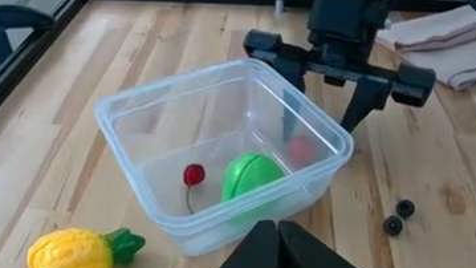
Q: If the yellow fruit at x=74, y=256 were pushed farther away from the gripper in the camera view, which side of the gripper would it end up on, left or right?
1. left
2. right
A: 1. left
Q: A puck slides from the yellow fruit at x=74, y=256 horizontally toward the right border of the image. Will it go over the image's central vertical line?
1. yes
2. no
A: 1. yes
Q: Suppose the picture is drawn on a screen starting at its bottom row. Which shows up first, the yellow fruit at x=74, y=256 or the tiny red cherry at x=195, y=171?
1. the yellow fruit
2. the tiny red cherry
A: 1. the yellow fruit
